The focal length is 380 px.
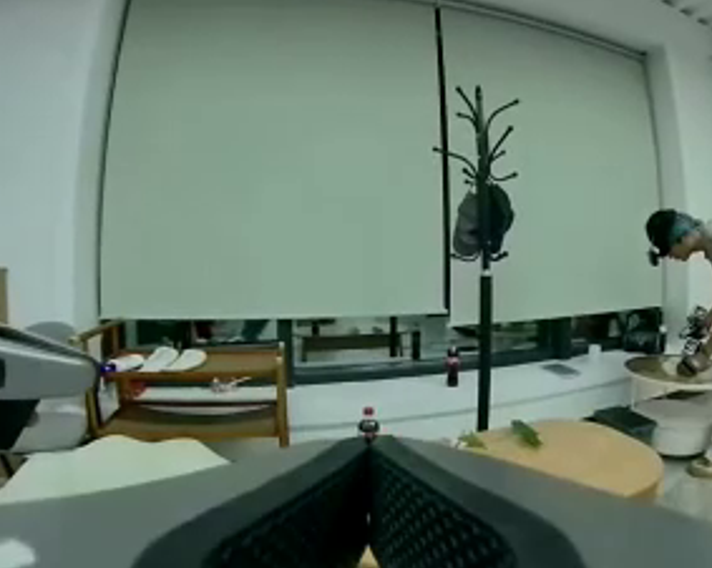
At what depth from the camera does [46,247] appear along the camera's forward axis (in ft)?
4.59

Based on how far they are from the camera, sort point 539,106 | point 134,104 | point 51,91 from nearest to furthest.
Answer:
point 51,91 → point 134,104 → point 539,106

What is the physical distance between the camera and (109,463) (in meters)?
1.04

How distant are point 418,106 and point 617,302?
1.75 meters

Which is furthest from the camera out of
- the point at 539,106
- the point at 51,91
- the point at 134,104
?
the point at 539,106

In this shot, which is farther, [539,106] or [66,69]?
[539,106]

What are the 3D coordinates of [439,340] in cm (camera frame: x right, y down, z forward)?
(52.9, 36.7, 240.4)

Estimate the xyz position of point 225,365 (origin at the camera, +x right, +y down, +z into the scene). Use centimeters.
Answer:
(-44.9, 28.4, 127.5)

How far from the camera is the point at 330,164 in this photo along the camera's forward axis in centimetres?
180.6

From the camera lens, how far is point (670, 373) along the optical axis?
1.56m

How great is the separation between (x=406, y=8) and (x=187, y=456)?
2357mm

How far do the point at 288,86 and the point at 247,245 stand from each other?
81.7cm

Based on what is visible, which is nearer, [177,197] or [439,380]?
[177,197]

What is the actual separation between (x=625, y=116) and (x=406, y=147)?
167.0 cm

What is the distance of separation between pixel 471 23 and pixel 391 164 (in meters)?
1.05

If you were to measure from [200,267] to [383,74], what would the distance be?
4.452 ft

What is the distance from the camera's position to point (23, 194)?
136.3 cm

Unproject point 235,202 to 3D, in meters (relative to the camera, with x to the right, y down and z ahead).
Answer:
(-0.574, -0.381, 1.737)

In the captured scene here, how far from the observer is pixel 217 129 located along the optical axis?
1.70 metres

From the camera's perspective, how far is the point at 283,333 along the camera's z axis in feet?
6.15

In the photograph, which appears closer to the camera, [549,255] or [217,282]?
[217,282]

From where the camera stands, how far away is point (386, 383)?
195.7 centimetres

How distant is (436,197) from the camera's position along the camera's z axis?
1.91 meters
